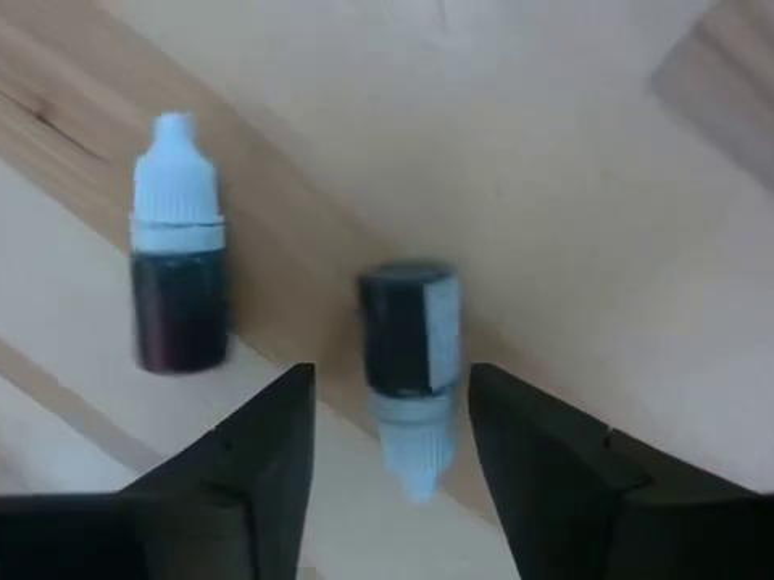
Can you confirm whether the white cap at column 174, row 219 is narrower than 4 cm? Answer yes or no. yes
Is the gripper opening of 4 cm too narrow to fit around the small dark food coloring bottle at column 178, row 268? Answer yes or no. no
